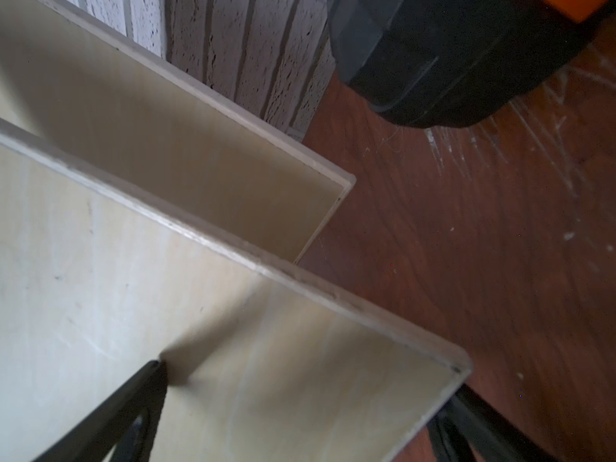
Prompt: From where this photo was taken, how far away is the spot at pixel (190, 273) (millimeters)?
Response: 74 millimeters

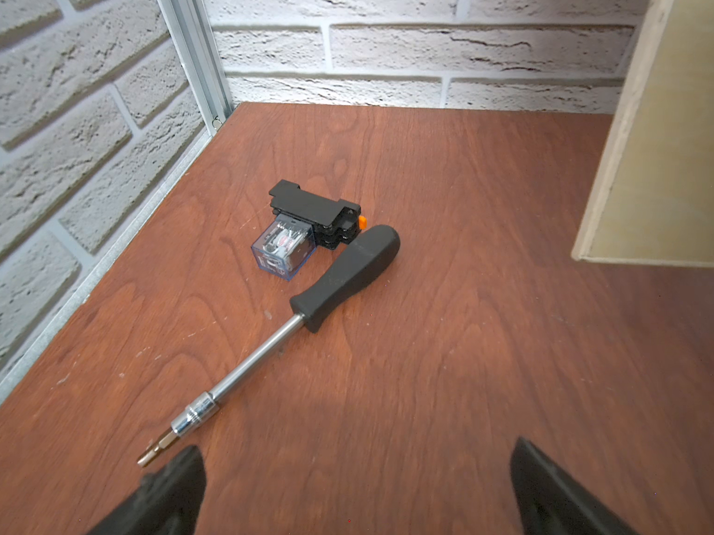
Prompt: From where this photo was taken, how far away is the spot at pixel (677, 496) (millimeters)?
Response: 134 millimeters

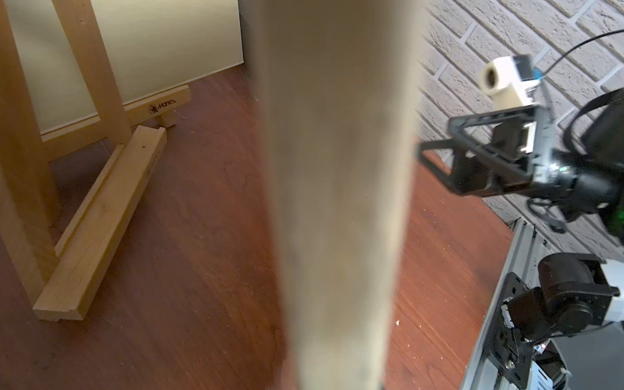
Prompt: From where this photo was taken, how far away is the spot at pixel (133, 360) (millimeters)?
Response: 268 millimeters

